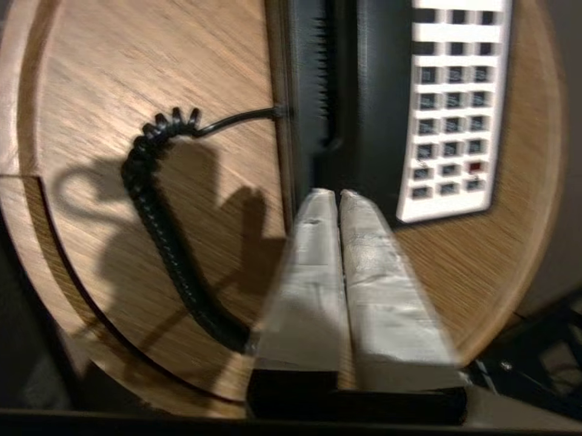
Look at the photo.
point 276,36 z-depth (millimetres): 218
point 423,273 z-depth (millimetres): 304
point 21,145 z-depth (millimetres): 209
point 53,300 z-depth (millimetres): 217
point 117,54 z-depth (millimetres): 224
